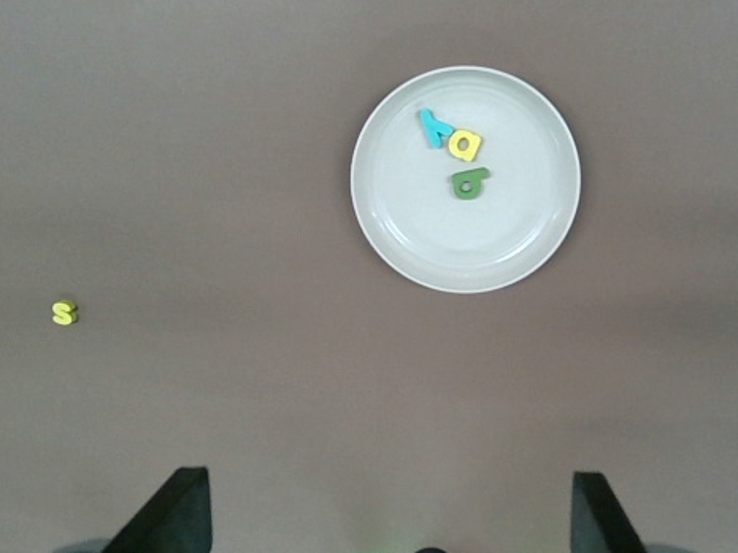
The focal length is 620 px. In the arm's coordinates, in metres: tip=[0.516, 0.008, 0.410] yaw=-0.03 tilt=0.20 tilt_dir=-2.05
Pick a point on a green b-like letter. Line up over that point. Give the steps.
Green b-like letter: at (467, 183)
Going straight down, the gripper lands at: (459, 195)
Error right in the image ≈ 0.008 m
Error up in the image ≈ 0.011 m
Image right, in the arm's axes = (cos(yaw), sin(yaw)) = (cos(-0.03), sin(-0.03)) = (1.000, -0.030)
Image up, in the arm's axes = (-sin(yaw), cos(yaw)) = (0.030, 1.000)
Move = error right × image right + error up × image up = 0.008 × (1.000, -0.030) + 0.011 × (0.030, 1.000) = (0.008, 0.011) m
Target = tip + move = (0.516, 0.008) + (0.008, 0.011) = (0.524, 0.019) m
Length of the move = √(0.008² + 0.011²) = 0.014 m
Already lined up (within 0.02 m)? 0.014 < 0.02, so yes
